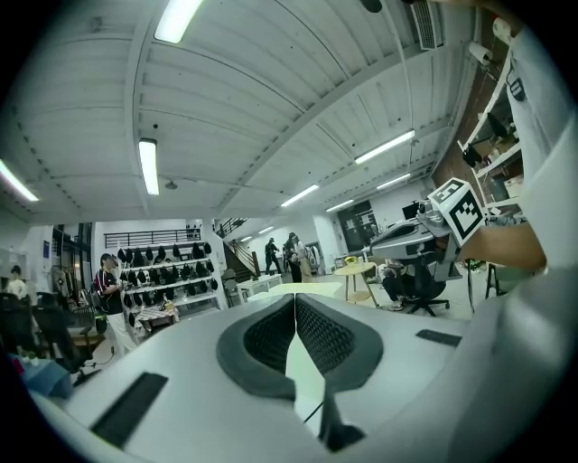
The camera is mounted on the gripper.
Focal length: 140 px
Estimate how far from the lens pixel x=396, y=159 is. 3.15 m
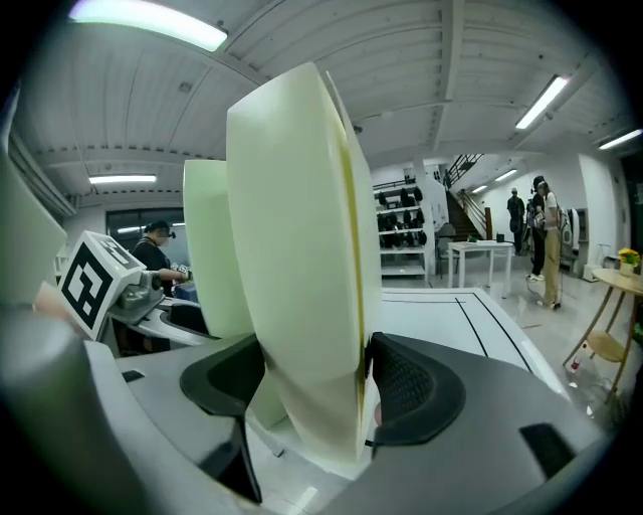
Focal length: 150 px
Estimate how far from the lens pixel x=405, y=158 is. 2.85 m
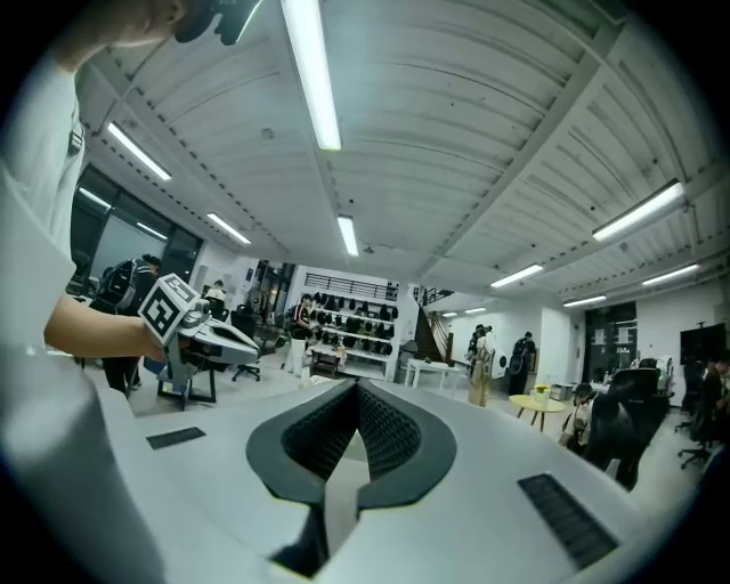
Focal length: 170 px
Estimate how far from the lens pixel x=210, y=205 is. 2.62 m
